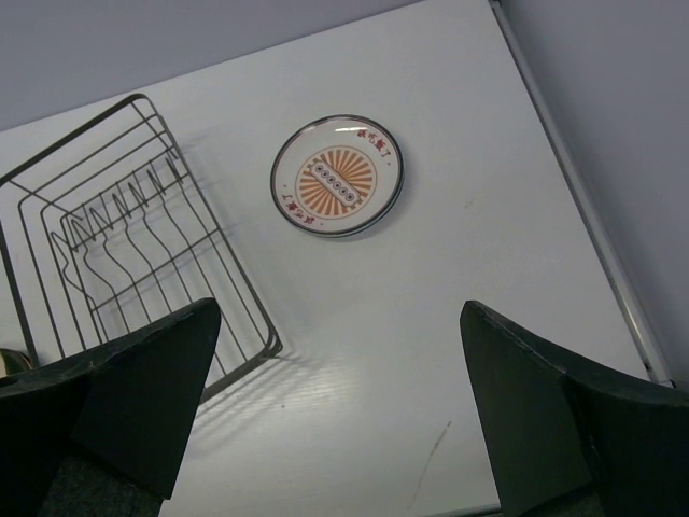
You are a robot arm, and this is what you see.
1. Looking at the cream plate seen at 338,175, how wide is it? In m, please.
0.179 m
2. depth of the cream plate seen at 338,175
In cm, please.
57.0 cm
